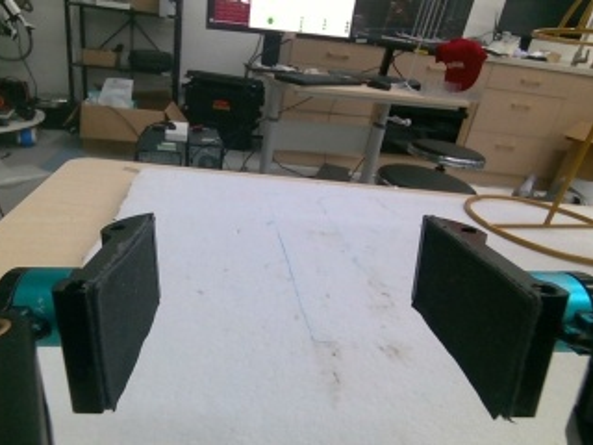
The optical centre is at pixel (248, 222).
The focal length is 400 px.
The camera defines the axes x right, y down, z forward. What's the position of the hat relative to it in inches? (33.1, -26.0, 62.0)
